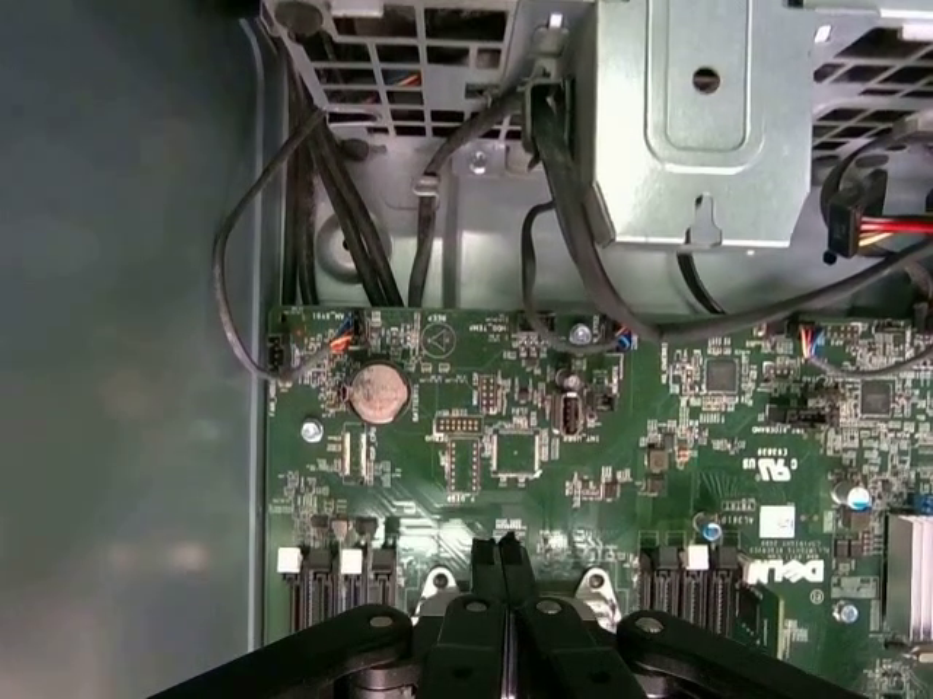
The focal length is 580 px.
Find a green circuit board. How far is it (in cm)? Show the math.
Location: (598, 457)
Endpoints: (265, 484), (896, 514)
Span in pixels = sqrt((896 - 265)^2 + (514 - 484)^2) = 632 px
True span: about 22.9 cm
Distance from the camera = focal length * true span / span in pixels = 580 * 22.9 / 632 = 21.0 cm
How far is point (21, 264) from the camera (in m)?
0.09
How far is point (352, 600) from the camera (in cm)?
19.9
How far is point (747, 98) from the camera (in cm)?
12.4
